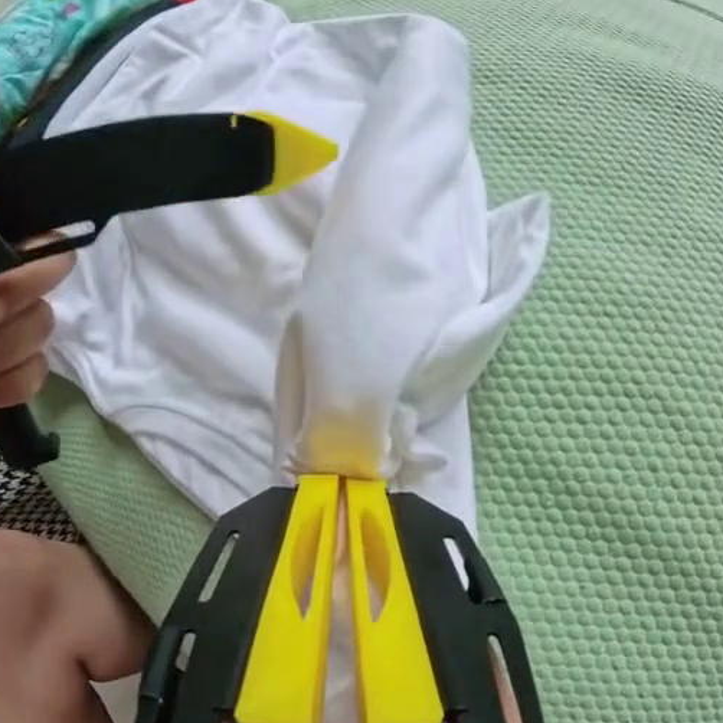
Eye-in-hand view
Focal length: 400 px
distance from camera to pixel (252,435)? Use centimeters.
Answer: 20.6
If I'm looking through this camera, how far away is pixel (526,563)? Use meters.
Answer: 0.144
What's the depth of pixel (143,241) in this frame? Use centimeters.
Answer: 26.4
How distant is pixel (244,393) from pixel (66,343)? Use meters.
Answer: 0.172
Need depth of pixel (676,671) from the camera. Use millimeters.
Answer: 102
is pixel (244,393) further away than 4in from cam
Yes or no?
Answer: yes
